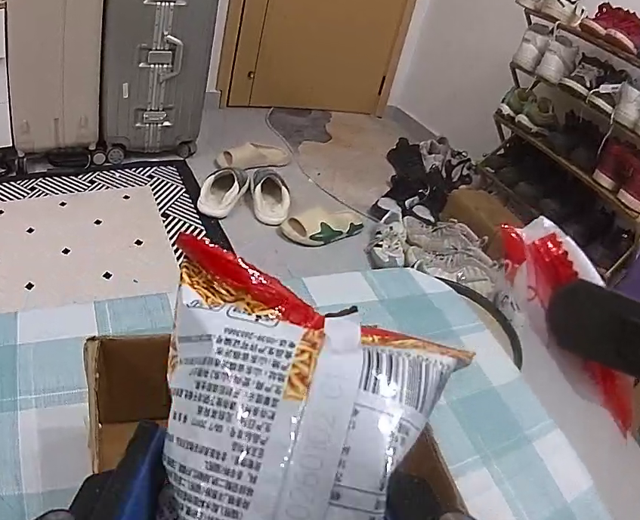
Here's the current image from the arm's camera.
**Locate a shoe rack with one point. Answer not visible if you can't see it.**
(x=589, y=159)

**the camera and the spot at (x=337, y=394) less than 16 centimetres apart? Write 1 for yes and 0 for no.**
1

